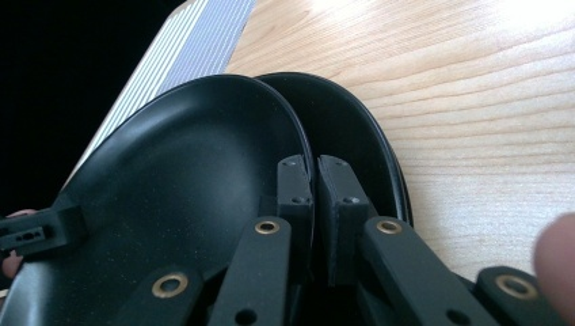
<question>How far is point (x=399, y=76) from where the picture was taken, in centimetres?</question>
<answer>17 centimetres.</answer>
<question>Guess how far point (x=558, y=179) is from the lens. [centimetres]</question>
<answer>Roughly 10 centimetres.</answer>
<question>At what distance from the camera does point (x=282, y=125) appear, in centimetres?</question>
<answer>Roughly 15 centimetres.</answer>
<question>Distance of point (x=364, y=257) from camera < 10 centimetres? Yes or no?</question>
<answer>yes</answer>
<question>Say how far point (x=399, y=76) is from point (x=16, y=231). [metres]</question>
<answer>Roughly 0.25 metres in a straight line.</answer>
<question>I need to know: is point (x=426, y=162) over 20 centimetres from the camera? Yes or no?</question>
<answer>no</answer>
